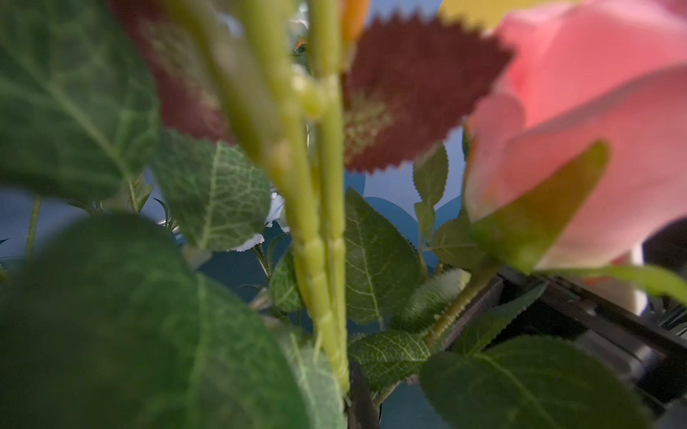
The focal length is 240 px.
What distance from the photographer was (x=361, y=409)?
0.069 metres

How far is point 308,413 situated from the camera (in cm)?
6.2

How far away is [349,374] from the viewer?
0.326 ft

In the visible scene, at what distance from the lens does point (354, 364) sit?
9.3 cm

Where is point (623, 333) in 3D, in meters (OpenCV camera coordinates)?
(0.137, 0.047, 0.115)

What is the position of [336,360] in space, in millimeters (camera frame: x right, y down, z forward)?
(-1, 45, 87)

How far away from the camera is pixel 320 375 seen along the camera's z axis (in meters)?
0.077

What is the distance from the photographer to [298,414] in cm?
5.2

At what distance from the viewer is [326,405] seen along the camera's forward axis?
72 mm

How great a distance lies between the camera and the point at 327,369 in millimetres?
80

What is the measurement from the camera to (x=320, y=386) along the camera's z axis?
0.075m
